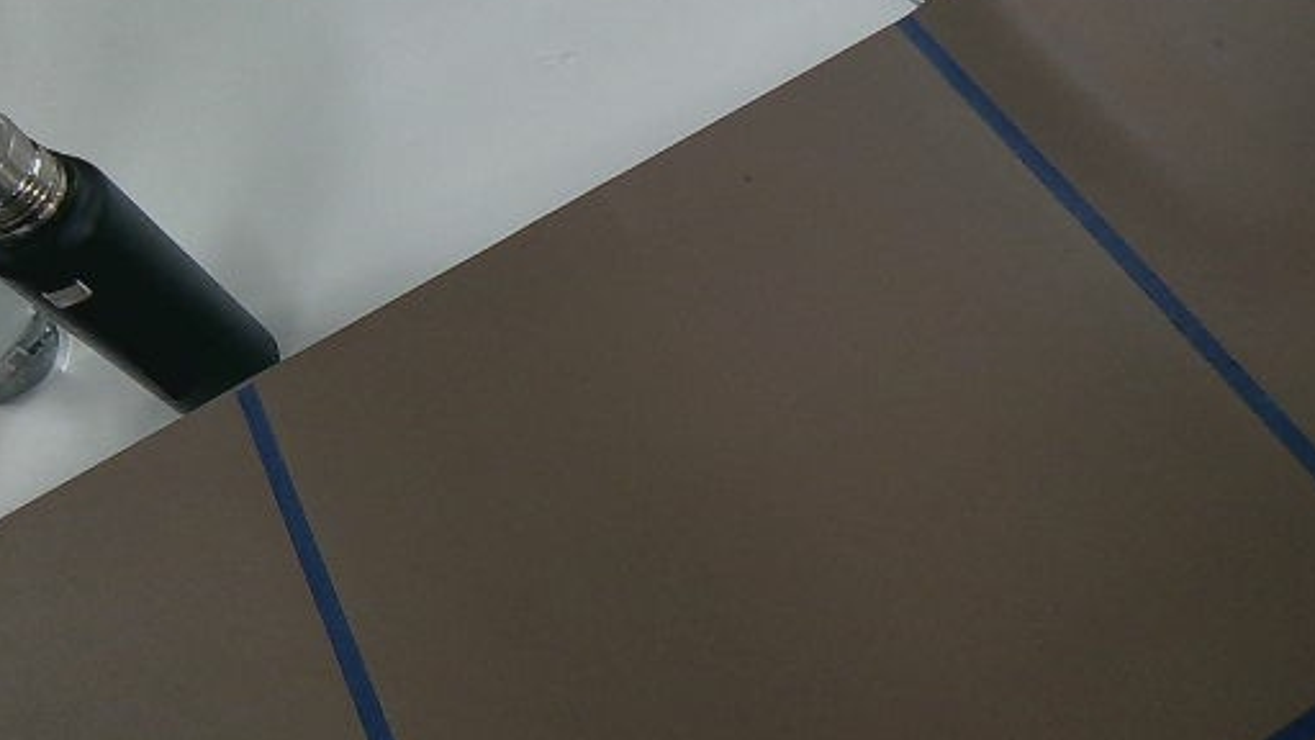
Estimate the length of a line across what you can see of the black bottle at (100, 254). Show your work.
True span ≈ 6.6 cm
Edges: (55, 315), (136, 206)
Span in pixels = √((136 - 55)² + (315 - 206)²) = 136 px
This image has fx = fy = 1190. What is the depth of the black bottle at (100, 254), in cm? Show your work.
Distance from the camera = focal length · true span / span in pixels = 1190 · 6.6 / 136 = 57.8 cm
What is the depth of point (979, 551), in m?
0.512
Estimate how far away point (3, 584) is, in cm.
57.3
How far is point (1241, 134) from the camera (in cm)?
59.1
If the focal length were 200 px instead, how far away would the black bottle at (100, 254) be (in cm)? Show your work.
Distance from the camera = focal length · true span / span in pixels = 200 · 6.6 / 136 = 9.7 cm
